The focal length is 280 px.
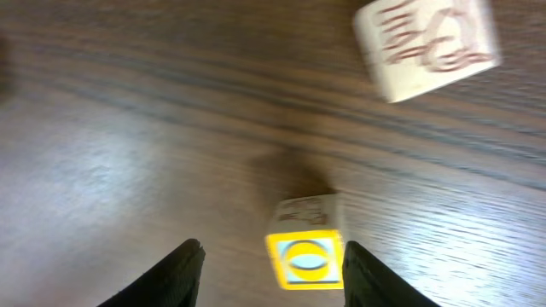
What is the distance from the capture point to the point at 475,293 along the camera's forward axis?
0.439 ft

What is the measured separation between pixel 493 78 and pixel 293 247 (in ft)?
0.335

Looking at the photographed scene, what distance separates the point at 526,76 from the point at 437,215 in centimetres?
6.5

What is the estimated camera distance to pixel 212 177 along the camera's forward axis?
0.489 ft

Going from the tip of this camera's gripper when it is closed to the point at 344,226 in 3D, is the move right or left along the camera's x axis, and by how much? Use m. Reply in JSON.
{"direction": "right", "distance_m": 0.037}

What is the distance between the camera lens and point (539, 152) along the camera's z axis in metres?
0.109

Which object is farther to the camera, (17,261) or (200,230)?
(17,261)

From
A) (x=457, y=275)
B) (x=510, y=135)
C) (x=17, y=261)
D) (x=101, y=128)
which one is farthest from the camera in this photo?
(x=17, y=261)

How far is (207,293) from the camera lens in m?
0.178

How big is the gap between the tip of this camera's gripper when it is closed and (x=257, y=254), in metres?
0.068

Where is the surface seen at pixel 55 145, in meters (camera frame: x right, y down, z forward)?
(-0.132, -0.004, 0.169)

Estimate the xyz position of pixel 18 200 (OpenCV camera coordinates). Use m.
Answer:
(-0.178, 0.034, 0.194)

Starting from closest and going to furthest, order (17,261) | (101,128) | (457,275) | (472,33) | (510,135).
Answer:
(472,33) → (510,135) → (457,275) → (101,128) → (17,261)

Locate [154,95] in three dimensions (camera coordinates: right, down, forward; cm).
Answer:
(-5.9, -2.9, 14.2)

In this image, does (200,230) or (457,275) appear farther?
(200,230)

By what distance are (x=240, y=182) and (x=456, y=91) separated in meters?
0.105

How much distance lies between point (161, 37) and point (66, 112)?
3.10 inches

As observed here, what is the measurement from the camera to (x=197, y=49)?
0.423 ft

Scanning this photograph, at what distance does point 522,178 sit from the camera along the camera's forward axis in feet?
0.372

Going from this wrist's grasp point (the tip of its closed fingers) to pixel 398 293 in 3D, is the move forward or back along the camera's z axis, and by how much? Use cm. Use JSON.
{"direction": "back", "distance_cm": 3.5}

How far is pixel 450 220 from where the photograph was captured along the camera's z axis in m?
0.126

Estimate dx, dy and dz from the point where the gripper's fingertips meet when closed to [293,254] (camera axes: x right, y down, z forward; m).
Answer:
(0.010, 0.008, 0.020)

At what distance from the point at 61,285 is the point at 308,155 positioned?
222mm

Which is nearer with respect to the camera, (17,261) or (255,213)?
(255,213)

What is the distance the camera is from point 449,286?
0.136 metres

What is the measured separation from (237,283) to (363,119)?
122mm

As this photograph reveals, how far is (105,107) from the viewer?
151mm
